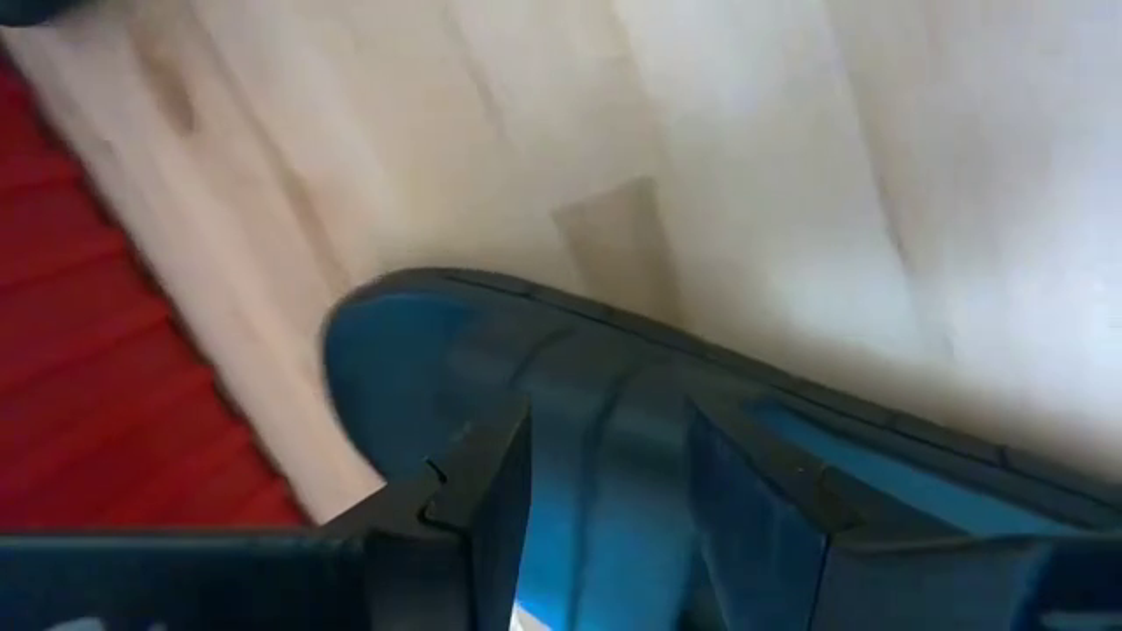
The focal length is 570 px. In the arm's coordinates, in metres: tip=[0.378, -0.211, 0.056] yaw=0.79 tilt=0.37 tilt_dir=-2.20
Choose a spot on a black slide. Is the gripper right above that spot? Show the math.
Black slide: pixel (570, 377)
Going straight down, the gripper lands at: (678, 309)
Offset right in the picture ≈ -0.021 m
Offset up in the picture ≈ -0.010 m
Picture right, in the arm's axes = (cos(yaw), sin(yaw)) = (cos(0.79), sin(0.79)) = (0.704, 0.710)
Picture up, in the arm's axes = (-sin(yaw), cos(yaw)) = (-0.710, 0.704)
Move = offset right · picture right + offset up · picture up = -0.021 · (0.704, 0.710) + (-0.010) · (-0.710, 0.704) = (-0.008, -0.022) m
Target = tip + move = (0.378, -0.211) + (-0.008, -0.022) = (0.370, -0.233) m
Length of the move = √((-0.008)² + (-0.022)²) = 0.023 m
Lined up (within 0.02 m)? 0.023 ≥ 0.02, so no
